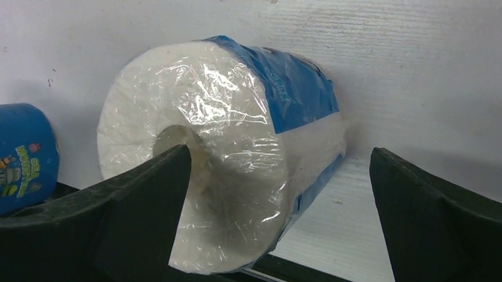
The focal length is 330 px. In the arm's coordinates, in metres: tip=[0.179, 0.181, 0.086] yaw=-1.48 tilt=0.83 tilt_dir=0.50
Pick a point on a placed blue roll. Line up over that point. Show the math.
Placed blue roll: at (14, 155)
Spot straight below the gripper: (279, 151)
Error right in the image ≈ -0.299 m
Error up in the image ≈ -0.045 m
Image right, in the arm's axes = (cos(yaw), sin(yaw)) = (cos(-1.48), sin(-1.48)) = (0.091, -0.996)
Image up, in the arm's axes = (-sin(yaw), cos(yaw)) = (0.996, 0.091)
Move = error right · image right + error up · image up = -0.299 · (0.091, -0.996) + (-0.045) · (0.996, 0.091) = (-0.072, 0.294) m
Goal = tip + move = (0.179, 0.181) + (-0.072, 0.294) = (0.107, 0.475) m
Distance to move = √((-0.072)² + 0.294²) = 0.303 m
Lined up before moving (within 0.02 m)? 0.303 ≥ 0.02, so no
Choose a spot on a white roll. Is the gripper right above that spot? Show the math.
White roll: at (218, 96)
Spot straight below the gripper: (279, 151)
Error right in the image ≈ -0.019 m
Error up in the image ≈ 0.026 m
Image right, in the arm's axes = (cos(yaw), sin(yaw)) = (cos(-1.48), sin(-1.48)) = (0.091, -0.996)
Image up, in the arm's axes = (-sin(yaw), cos(yaw)) = (0.996, 0.091)
Move = error right · image right + error up · image up = -0.019 · (0.091, -0.996) + 0.026 · (0.996, 0.091) = (0.024, 0.021) m
Goal = tip + move = (0.179, 0.181) + (0.024, 0.021) = (0.203, 0.202) m
Distance to move = √(0.024² + 0.021²) = 0.032 m
Lined up (within 0.02 m)? 0.032 ≥ 0.02, so no
